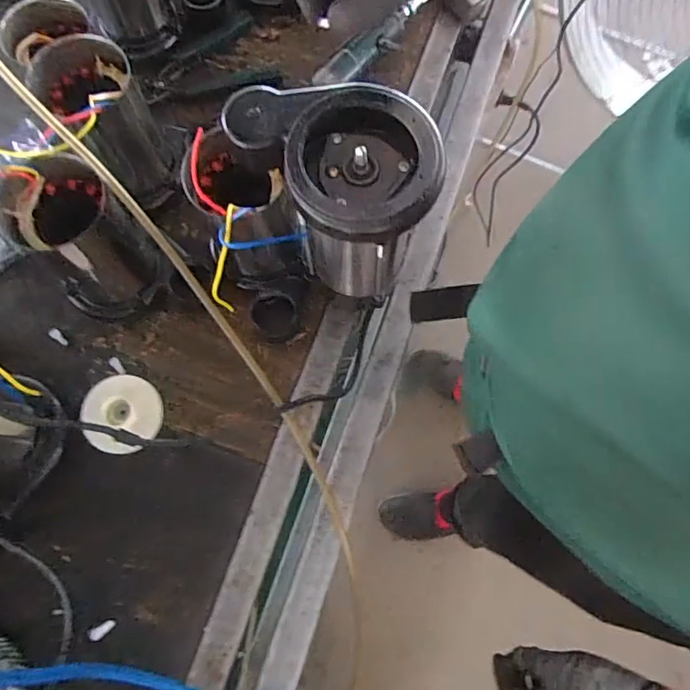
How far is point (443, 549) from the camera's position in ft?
4.020

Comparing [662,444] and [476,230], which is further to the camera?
[476,230]

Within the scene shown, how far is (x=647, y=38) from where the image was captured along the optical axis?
109.5 centimetres

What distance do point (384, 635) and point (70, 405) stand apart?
93.9 centimetres

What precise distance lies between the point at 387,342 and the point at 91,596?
0.397m

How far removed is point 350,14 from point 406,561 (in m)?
1.157

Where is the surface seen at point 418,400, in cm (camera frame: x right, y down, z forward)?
(19.4, 14.4, 135.7)

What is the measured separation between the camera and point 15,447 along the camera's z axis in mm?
506

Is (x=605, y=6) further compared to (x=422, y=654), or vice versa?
(x=422, y=654)

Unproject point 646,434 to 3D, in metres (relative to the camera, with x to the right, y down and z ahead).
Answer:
(0.136, 0.040, 0.233)

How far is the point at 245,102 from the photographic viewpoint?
0.395m

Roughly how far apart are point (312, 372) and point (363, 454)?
0.105m

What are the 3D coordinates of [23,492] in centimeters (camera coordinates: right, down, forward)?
(-31.7, 14.5, 50.8)

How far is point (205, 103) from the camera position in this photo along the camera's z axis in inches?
25.94

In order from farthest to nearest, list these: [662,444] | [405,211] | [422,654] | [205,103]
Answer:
[422,654] → [205,103] → [405,211] → [662,444]

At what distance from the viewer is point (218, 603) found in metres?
0.517

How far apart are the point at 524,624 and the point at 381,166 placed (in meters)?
1.117

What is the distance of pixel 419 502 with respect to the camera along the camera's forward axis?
126.2 centimetres

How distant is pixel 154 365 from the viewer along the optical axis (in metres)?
0.573

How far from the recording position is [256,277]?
573 millimetres

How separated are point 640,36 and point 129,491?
1.302m

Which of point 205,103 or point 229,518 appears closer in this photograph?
point 229,518

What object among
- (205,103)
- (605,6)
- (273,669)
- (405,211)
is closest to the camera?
(405,211)
